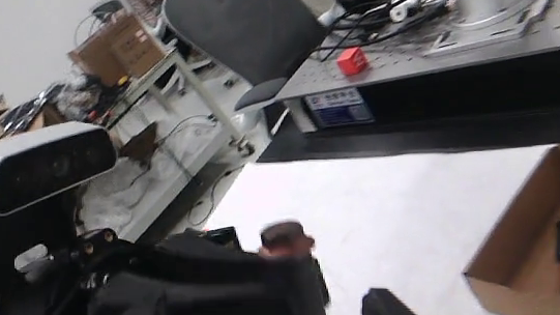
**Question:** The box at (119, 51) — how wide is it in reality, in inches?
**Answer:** 12.1 in

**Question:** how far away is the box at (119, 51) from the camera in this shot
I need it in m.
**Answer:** 2.342 m

